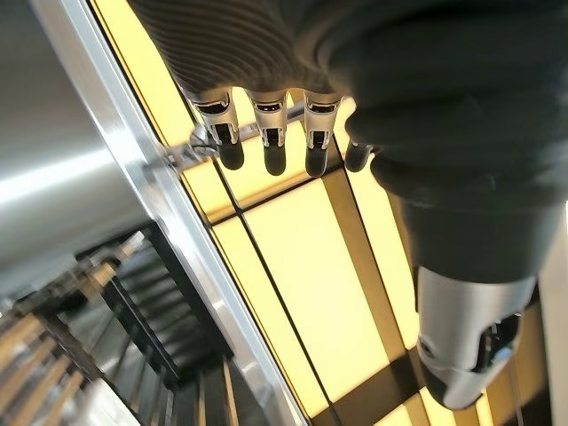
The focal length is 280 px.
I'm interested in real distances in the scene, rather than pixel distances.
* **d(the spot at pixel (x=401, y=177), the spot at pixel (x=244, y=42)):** 0.049 metres
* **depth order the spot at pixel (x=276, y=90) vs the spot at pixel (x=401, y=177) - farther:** the spot at pixel (x=276, y=90)
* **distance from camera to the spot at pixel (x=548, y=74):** 0.044 metres
